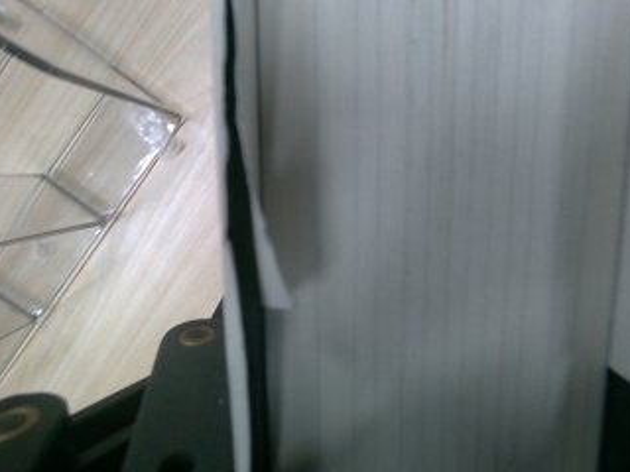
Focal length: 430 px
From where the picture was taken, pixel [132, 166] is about 26.6 cm away.
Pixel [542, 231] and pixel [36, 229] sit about 29.4 cm from each other.
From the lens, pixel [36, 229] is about 27.1 cm away.
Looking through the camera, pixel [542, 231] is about 6.0 cm away.
